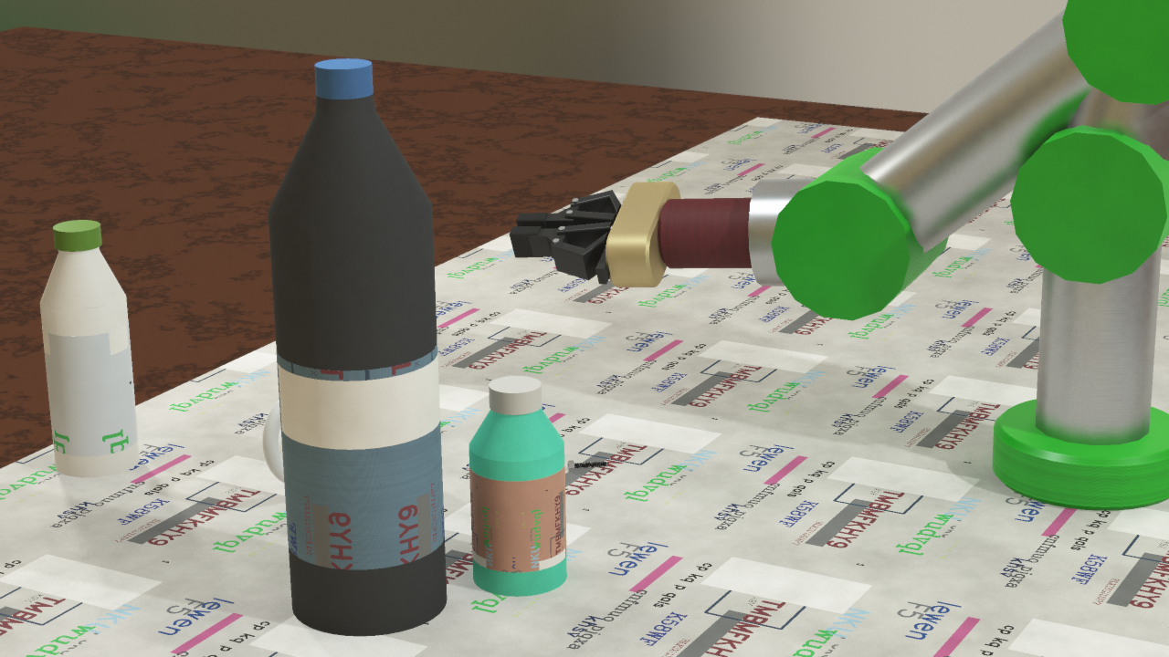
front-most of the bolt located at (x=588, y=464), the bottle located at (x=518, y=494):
the bottle
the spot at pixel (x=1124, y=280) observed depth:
1.35m
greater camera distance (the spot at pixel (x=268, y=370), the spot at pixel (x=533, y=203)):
the spot at pixel (x=533, y=203)
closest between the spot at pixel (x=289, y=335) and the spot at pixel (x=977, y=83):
the spot at pixel (x=289, y=335)
